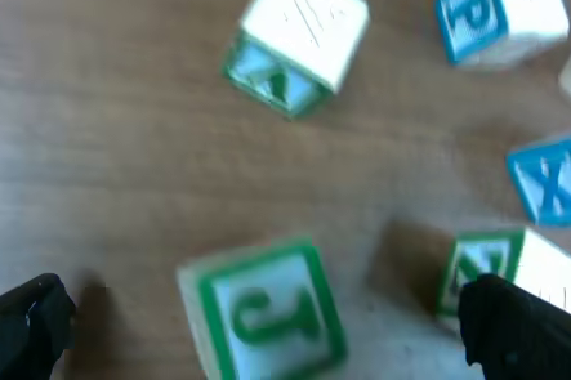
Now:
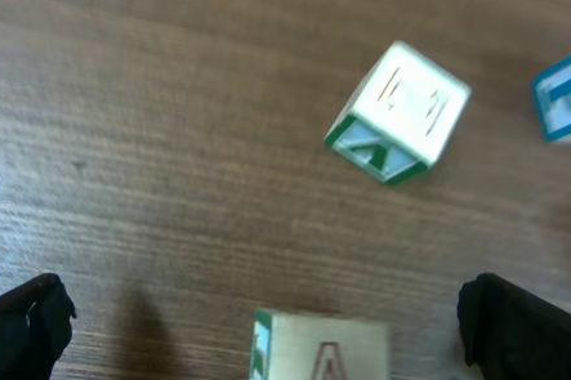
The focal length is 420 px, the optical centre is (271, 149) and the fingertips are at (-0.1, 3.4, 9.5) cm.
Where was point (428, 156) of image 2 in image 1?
[332, 82]
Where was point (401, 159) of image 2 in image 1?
[303, 87]
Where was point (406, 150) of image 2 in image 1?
[308, 76]
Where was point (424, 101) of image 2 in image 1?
[322, 17]
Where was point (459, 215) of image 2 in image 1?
[367, 143]
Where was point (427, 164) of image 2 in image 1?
[331, 91]
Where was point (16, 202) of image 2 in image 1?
out of view
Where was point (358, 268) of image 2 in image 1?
[271, 207]
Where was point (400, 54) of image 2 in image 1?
out of view
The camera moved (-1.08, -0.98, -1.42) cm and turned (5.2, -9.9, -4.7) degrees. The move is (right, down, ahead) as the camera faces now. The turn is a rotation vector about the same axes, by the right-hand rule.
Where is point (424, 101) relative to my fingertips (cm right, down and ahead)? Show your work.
Match in image 1: (322, 17)
Lens distortion: small
Without the rotation = (322, 17) rotated by (-5.2, 9.9, 4.7) degrees = (405, 61)
Shift in y = 61 - 101 = -40 px
Pixels from centre = 61 - 149 = -88 px
Depth = (focal length * move down - pixels from centre * move ahead) / shift = (420 * (-0.98) - (-88) * (-1.42)) / (-40) = (-411.6 - 124.96) / (-40) = -536.56 / (-40) = 13.4 cm
Right of the camera = (x - centre x) * depth / focal length = (424 - 271) * 13.4 / 420 = 4.9 cm
Down from the camera = (y - centre y) * depth / focal length = (101 - 149) * 13.4 / 420 = -1.5 cm
From the fingertips = (right, down, depth) - fingertips = (4.9, -1.5, 13.4) - (-0.1, 3.4, 9.5) = (5.0, -4.9, 3.9) cm
Between the fingers? no
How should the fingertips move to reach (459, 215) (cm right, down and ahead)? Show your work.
Match in image 1: (367, 143)
Lens distortion: small
Without the rotation = (367, 143) rotated by (-5.2, 9.9, 4.7) degrees = (446, 193)
Shift in y = 193 - 215 = -22 px
Pixels from centre = 193 - 149 = 44 px
Depth = (focal length * move down - pixels from centre * move ahead) / shift = (420 * (-0.98) - 44 * (-1.42)) / (-22) = (-411.6 - (-62.48)) / (-22) = -349.12 / (-22) = 15.9 cm
Right of the camera = (x - centre x) * depth / focal length = (459 - 271) * 15.9 / 420 = 7.1 cm
Down from the camera = (y - centre y) * depth / focal length = (215 - 149) * 15.9 / 420 = 2.5 cm
From the fingertips = (right, down, depth) - fingertips = (7.1, 2.5, 15.9) - (-0.1, 3.4, 9.5) = (7.2, -0.9, 6.4) cm
Between the fingers? no
